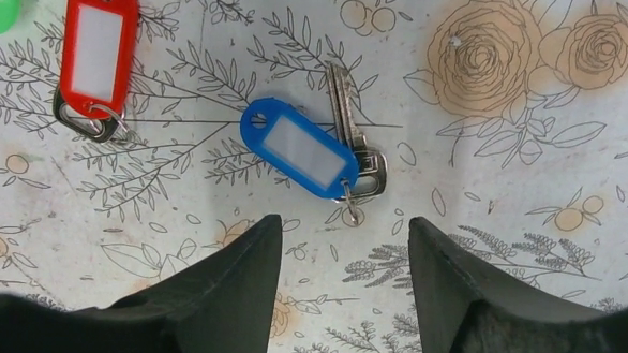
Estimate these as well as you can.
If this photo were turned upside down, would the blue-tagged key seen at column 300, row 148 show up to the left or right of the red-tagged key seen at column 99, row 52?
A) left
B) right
A
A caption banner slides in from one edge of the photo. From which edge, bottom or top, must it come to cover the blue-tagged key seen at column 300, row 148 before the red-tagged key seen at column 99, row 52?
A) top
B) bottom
B
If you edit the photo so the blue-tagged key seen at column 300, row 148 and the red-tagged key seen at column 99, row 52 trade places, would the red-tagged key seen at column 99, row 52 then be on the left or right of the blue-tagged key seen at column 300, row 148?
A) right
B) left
A
